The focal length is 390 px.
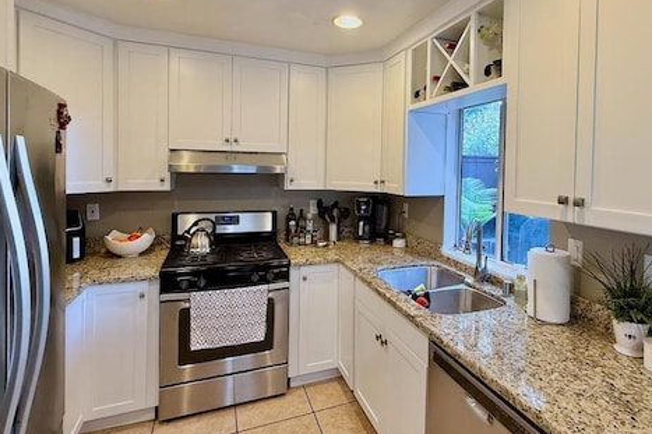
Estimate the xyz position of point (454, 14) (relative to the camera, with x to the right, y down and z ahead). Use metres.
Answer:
(0.67, -1.05, 1.92)

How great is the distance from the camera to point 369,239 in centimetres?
326

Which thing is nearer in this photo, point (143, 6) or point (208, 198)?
point (143, 6)

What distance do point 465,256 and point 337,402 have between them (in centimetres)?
129

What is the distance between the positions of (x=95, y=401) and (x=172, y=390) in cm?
38

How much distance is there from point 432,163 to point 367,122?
63 cm

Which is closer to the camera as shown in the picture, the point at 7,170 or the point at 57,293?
the point at 7,170

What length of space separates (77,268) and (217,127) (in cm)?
120

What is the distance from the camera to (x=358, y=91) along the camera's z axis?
9.54 ft

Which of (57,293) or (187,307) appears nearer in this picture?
(57,293)

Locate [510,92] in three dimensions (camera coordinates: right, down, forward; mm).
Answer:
(785, -527, 1551)

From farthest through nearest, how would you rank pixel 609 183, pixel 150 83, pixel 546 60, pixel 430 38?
pixel 150 83
pixel 430 38
pixel 546 60
pixel 609 183

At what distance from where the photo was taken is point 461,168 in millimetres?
2600

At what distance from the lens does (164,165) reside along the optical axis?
274 centimetres

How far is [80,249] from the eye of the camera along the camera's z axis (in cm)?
259

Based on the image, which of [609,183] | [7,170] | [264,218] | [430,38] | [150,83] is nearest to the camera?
[7,170]

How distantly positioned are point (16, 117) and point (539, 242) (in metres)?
2.11

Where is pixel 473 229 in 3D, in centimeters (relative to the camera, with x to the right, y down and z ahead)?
(93, 8, 231)

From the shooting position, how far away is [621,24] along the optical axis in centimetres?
107

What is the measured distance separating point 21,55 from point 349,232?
235cm

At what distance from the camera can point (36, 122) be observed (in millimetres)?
1158

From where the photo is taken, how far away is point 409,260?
260 cm

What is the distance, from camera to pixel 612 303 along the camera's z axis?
49.4 inches
